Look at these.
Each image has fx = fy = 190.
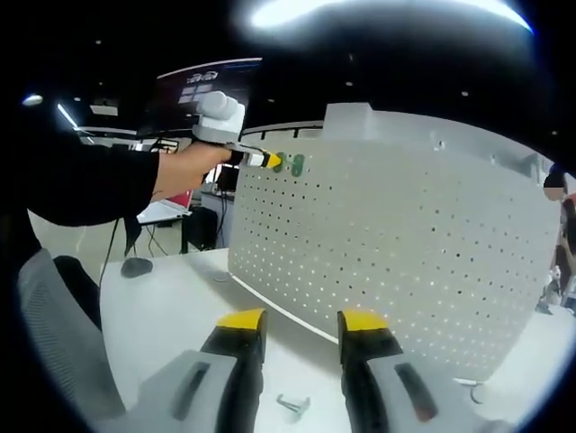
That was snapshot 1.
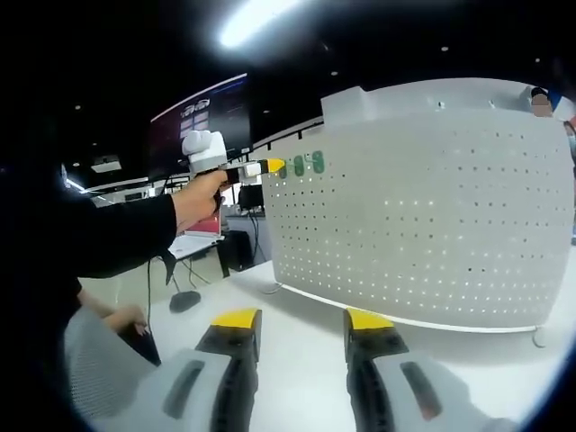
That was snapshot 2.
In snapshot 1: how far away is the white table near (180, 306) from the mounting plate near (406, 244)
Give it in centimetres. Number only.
43.9
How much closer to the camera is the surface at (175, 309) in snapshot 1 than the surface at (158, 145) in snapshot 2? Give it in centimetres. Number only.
37.0
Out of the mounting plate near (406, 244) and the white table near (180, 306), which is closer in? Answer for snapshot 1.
mounting plate
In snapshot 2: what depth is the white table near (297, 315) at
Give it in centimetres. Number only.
38.4
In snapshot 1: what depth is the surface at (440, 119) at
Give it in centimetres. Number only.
185.6
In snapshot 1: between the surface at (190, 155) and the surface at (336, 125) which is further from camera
surface at (336, 125)
